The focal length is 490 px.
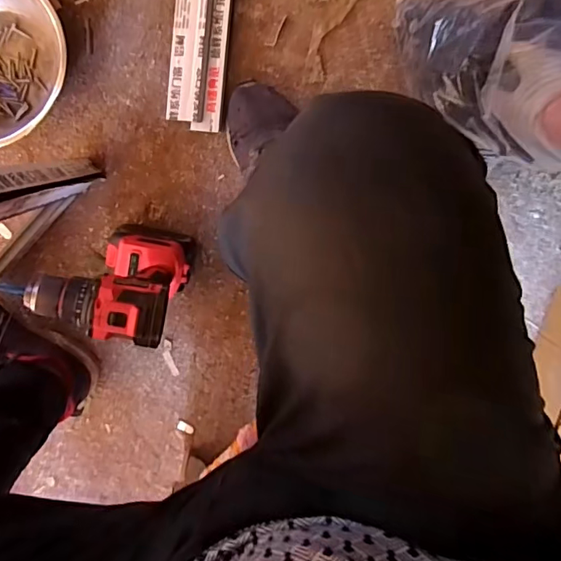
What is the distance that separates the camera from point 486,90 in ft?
1.739

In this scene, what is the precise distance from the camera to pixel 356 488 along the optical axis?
348mm

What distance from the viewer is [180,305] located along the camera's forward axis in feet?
2.384

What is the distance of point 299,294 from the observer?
0.260 meters

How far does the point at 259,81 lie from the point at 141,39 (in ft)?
0.582

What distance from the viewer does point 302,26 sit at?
0.620m

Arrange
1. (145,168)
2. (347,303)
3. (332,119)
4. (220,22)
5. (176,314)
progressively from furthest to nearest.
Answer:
(176,314) → (145,168) → (220,22) → (347,303) → (332,119)

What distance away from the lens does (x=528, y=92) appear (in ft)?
1.545

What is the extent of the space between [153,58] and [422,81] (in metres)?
0.356

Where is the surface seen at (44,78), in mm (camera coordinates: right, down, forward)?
(-335, -285, 608)

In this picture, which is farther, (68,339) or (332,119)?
(68,339)

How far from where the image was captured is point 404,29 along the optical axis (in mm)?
597

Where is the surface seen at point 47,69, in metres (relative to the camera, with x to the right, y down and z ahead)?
(-0.331, -0.298, 0.605)

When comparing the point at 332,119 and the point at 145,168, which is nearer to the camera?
the point at 332,119

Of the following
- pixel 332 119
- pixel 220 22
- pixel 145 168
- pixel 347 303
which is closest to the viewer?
pixel 332 119

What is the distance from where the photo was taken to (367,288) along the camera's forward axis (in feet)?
0.859

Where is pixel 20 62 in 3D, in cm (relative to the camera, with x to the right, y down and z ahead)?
(-36.8, -30.7, 59.7)

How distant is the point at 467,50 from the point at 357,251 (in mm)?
396

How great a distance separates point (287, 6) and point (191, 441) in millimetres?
649

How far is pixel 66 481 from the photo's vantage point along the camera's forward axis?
791 millimetres

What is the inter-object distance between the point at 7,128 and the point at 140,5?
258 millimetres

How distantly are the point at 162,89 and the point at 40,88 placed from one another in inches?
6.93
